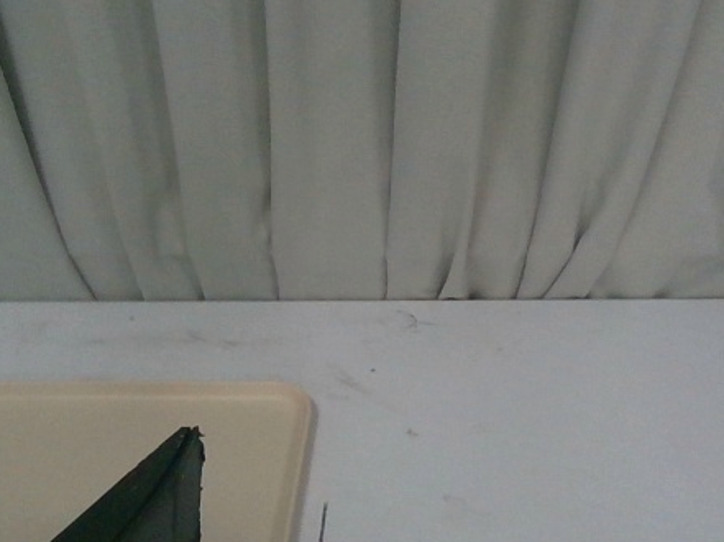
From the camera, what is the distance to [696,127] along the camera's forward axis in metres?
0.501

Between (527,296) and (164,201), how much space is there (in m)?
0.337

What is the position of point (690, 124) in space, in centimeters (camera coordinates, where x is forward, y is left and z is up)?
(50.1, -25.7, 11.5)

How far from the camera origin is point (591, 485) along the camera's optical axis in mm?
423

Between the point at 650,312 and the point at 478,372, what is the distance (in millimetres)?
191

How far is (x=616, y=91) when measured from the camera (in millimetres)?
481

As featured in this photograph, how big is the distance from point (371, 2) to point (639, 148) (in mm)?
234

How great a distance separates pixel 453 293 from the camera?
0.611 meters

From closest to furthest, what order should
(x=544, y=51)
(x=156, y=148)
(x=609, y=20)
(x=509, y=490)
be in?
(x=509, y=490), (x=609, y=20), (x=544, y=51), (x=156, y=148)

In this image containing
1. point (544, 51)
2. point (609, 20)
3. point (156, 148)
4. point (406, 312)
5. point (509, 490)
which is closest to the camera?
point (509, 490)

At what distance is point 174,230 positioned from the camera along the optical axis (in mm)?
574

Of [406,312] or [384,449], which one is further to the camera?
[406,312]

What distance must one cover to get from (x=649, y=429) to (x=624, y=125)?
231 mm

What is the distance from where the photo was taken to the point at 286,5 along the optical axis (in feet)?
1.467

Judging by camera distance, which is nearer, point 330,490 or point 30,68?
point 330,490

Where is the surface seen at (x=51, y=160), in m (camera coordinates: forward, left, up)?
(0.538, 0.250, 0.089)

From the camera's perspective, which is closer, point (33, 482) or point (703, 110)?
point (33, 482)

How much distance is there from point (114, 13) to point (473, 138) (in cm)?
27.3

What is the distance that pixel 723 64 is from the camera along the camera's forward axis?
1.553 feet

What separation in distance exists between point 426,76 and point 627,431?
296mm

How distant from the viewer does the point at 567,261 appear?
22.89 inches

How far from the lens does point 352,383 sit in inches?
20.51

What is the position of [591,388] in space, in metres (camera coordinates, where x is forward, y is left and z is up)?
(0.507, -0.182, -0.093)
